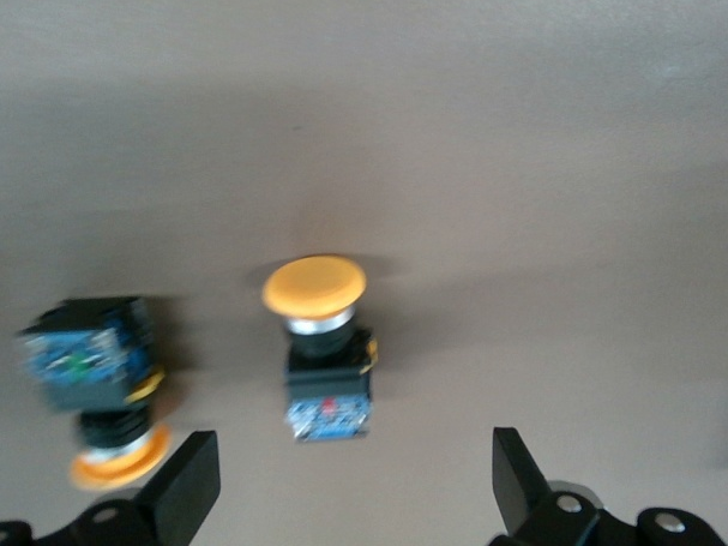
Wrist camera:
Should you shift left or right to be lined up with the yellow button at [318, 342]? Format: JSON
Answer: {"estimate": "left"}
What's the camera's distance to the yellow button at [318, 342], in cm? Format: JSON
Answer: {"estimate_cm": 18.5}
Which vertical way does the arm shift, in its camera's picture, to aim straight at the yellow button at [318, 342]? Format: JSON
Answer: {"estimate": "up"}
